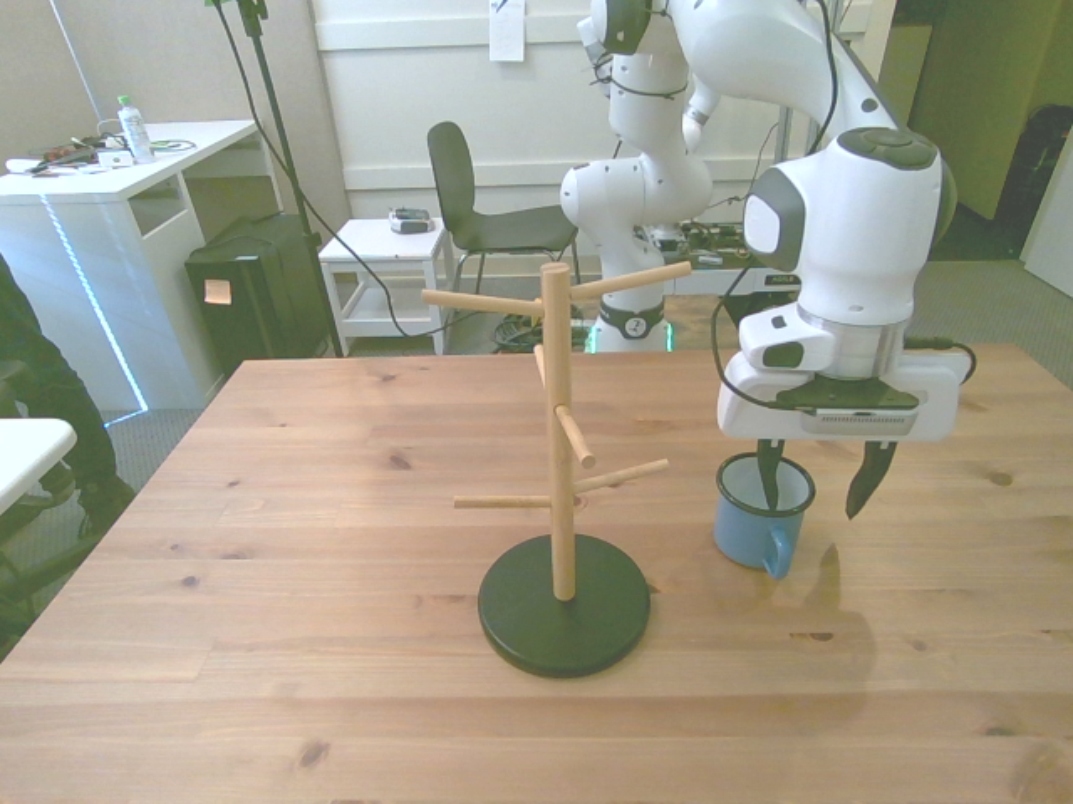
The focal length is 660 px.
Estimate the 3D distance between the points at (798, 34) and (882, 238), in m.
0.275
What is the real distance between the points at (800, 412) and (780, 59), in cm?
34.4
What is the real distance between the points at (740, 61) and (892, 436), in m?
0.387
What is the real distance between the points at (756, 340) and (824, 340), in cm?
5.1
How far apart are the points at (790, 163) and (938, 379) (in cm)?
21.9
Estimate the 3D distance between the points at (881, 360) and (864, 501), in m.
0.169
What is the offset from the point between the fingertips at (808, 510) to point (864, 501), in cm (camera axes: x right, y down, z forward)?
4.2, -1.2, -2.6
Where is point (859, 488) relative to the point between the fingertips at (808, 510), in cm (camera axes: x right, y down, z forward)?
3.4, -2.6, -3.3
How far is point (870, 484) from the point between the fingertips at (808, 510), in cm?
6.4
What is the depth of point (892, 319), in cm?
50.5
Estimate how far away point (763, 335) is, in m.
0.549
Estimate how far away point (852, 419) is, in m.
0.577
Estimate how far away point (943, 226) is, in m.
0.565
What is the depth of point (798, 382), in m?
0.566
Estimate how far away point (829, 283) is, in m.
0.512
